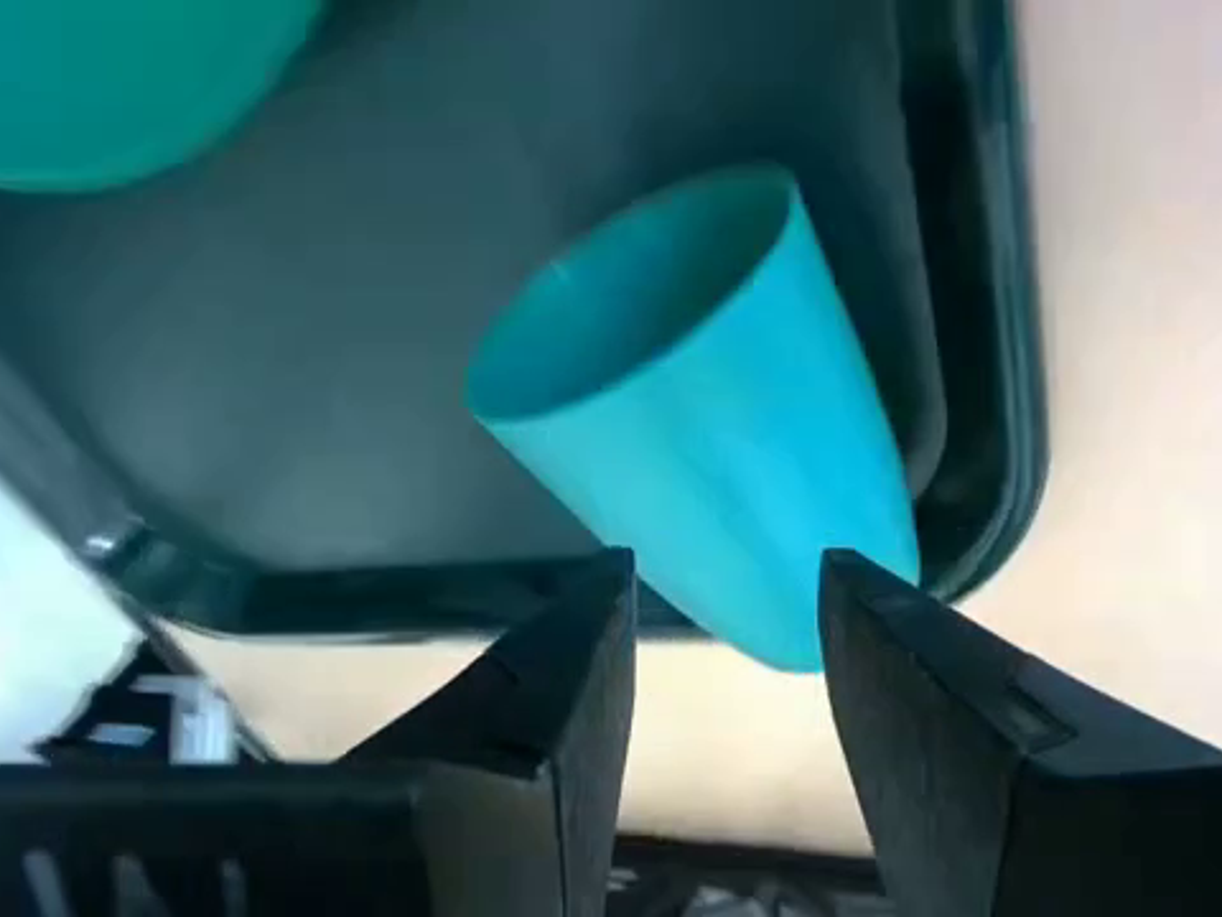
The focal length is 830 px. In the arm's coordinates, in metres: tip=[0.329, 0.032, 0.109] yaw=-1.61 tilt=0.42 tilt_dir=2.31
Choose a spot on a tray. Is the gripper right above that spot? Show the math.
Tray: at (176, 368)
Going straight down, the gripper lands at: (827, 351)
Offset right in the picture ≈ -0.215 m
Offset up in the picture ≈ -0.062 m
Picture right, in the arm's axes = (cos(yaw), sin(yaw)) = (cos(-1.61), sin(-1.61)) = (-0.039, -0.999)
Picture up, in the arm's axes = (-sin(yaw), cos(yaw)) = (0.999, -0.039)
Move = offset right * picture right + offset up * picture up = -0.215 * (-0.039, -0.999) + (-0.062) * (0.999, -0.039) = (-0.054, 0.217) m
Target = tip + move = (0.329, 0.032) + (-0.054, 0.217) = (0.275, 0.249) m
Distance to move = sqrt((-0.054)^2 + 0.217^2) = 0.224 m
Lined up (within 0.02 m)? 0.224 >= 0.02, so no
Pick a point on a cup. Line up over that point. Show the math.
Cup: at (719, 390)
Going straight down, the gripper lands at: (827, 351)
Offset right in the picture ≈ -0.017 m
Offset up in the picture ≈ -0.002 m
Picture right, in the arm's axes = (cos(yaw), sin(yaw)) = (cos(-1.61), sin(-1.61)) = (-0.039, -0.999)
Picture up, in the arm's axes = (-sin(yaw), cos(yaw)) = (0.999, -0.039)
Move = offset right * picture right + offset up * picture up = -0.017 * (-0.039, -0.999) + (-0.002) * (0.999, -0.039) = (-0.001, 0.017) m
Target = tip + move = (0.329, 0.032) + (-0.001, 0.017) = (0.328, 0.049) m
Distance to move = sqrt((-0.001)^2 + 0.017^2) = 0.017 m
Lined up already (within 0.02 m)? 0.017 < 0.02, so yes
